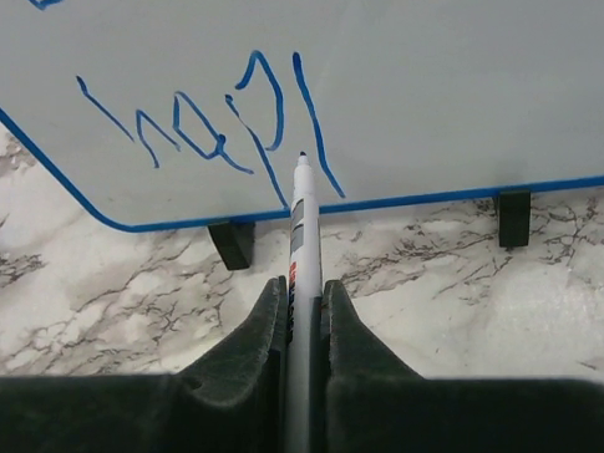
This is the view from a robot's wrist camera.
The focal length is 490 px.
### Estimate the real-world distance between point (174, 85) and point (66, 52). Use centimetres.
4.6 centimetres.

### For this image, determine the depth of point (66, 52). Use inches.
7.9 inches.

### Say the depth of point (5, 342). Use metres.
0.323 metres.

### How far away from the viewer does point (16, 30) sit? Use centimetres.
19.8 centimetres.

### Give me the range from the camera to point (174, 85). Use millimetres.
199 millimetres.

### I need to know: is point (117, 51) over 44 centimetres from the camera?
No.

